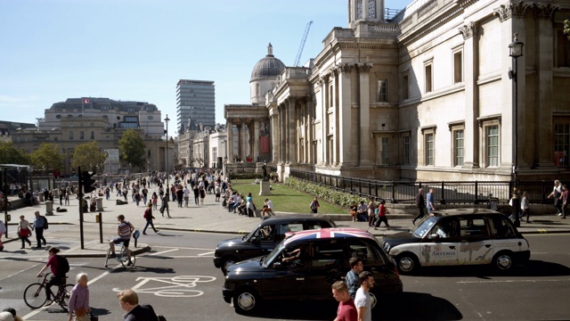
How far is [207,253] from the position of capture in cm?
1741

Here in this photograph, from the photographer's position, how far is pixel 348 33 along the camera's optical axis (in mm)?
38531

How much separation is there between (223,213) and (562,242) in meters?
20.0

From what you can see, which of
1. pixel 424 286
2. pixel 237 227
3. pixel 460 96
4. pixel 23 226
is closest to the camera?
pixel 424 286

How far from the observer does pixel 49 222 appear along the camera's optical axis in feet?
93.9

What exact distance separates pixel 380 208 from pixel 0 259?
15561mm

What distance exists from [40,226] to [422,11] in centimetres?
3027

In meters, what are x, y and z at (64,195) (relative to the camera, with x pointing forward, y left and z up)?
(48.06, 22.86, -3.65)

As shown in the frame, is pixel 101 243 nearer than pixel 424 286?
No

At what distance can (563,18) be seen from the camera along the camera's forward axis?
2459cm

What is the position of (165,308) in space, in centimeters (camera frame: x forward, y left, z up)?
(1073, 277, -341)

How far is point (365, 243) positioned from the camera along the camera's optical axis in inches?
392

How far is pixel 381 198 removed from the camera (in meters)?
25.6

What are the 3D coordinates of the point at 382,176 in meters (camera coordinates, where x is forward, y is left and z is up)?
(39.34, -8.28, -1.32)

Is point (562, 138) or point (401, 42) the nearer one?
point (562, 138)

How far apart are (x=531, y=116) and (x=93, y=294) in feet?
74.0

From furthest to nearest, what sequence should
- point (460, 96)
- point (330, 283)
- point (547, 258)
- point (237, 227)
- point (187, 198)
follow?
point (187, 198)
point (460, 96)
point (237, 227)
point (547, 258)
point (330, 283)

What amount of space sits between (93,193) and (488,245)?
176 feet

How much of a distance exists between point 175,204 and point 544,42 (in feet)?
96.4

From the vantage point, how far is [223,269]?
1337 centimetres

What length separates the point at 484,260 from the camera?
12.9m

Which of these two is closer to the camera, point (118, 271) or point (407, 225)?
point (118, 271)

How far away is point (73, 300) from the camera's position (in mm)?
8406
